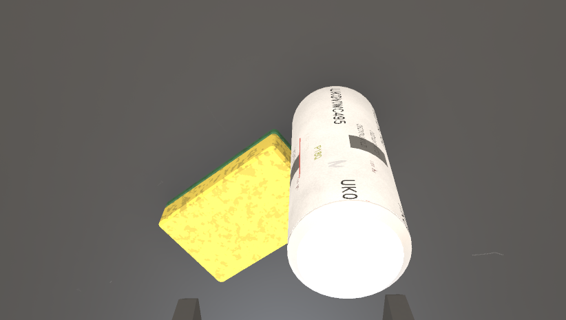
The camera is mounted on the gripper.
**how far is the sponge located at (235, 209) from the can located at (343, 199) in real life**
5.5 inches.

**how far is the surface at (514, 259) from the surface at (415, 215) in real life**
3.3 inches.

**how far is the surface at (326, 294) from the surface at (470, 282) in real life**
8.3 inches.

**how far is the surface at (507, 305) from the surface at (381, 276) in real life**
9.2 inches.

**Need depth of the surface at (533, 233) from the camera.**
15.0 inches.

**Depth reading at the can located at (343, 199)?**
8.6 inches.

**Which is farther away in this picture, the surface at (326, 294) or the sponge located at (235, 209)?**
The sponge located at (235, 209).

